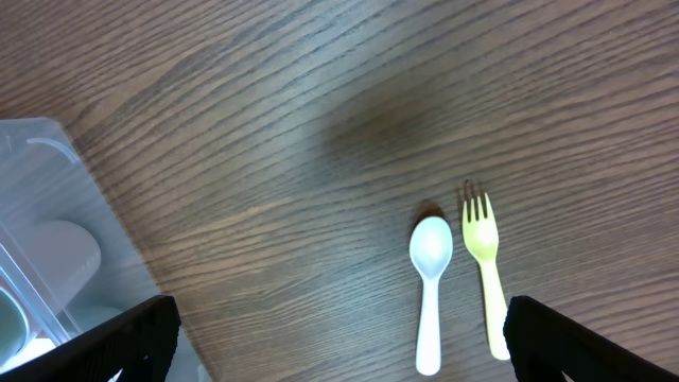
Question: The spot at pixel [177, 36] or the spot at pixel [325, 293]: which one is farther away from the camera?
Answer: spot at pixel [325, 293]

Question: The spot at pixel [209, 156] or the spot at pixel [104, 330]: which one is farther away from the camera?
Answer: spot at pixel [209, 156]

Question: The spot at pixel [278, 27] or the spot at pixel [390, 337]: which one is farther away from the camera?
Answer: spot at pixel [390, 337]

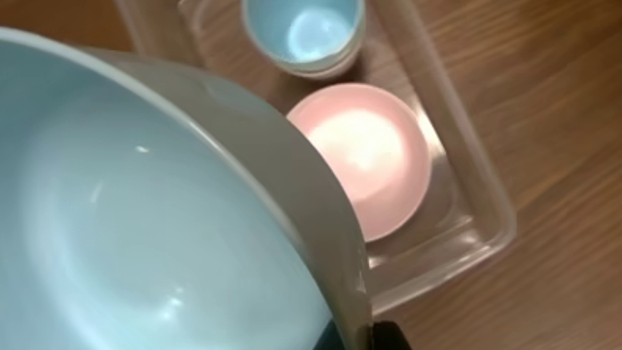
Question: The spot at pixel [445, 167] or the spot at pixel [19, 25]: which one is farther away from the camera?
Answer: spot at pixel [19, 25]

Question: The spot at pixel [139, 284] or the spot at pixel [391, 22]: which one is farther away from the camera?
Answer: spot at pixel [391, 22]

Question: The spot at pixel [24, 79] or the spot at pixel [553, 284]: which one is farther away from the camera?
Answer: spot at pixel [553, 284]

